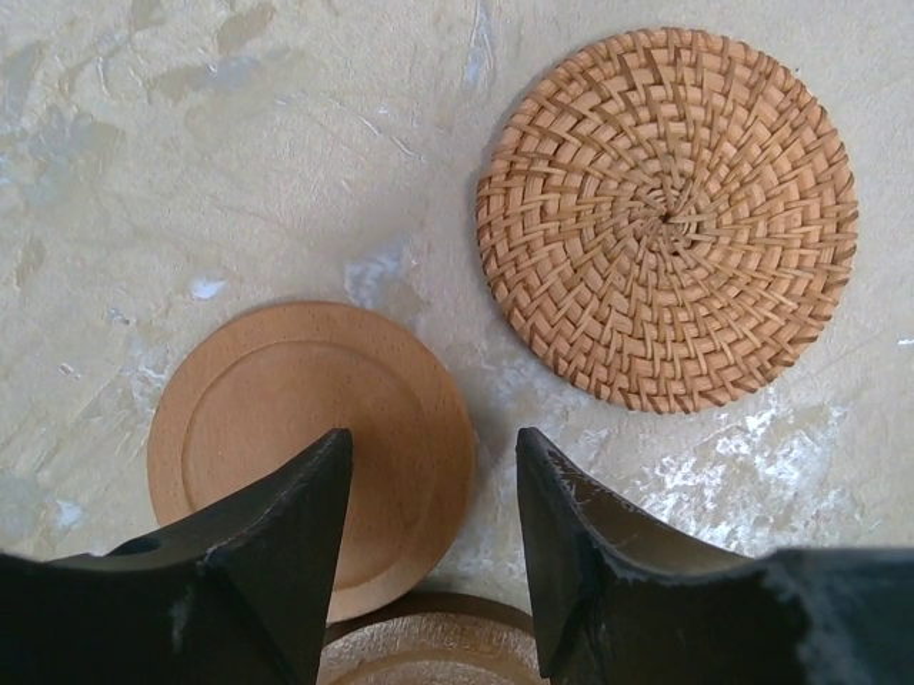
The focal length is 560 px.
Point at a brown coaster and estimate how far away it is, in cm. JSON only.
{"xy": [667, 206], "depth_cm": 15.5}
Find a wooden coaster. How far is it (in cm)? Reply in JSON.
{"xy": [293, 371], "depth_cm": 15.3}
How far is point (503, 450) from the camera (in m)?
0.160
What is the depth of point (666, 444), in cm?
16.2
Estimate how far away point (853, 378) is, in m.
0.163
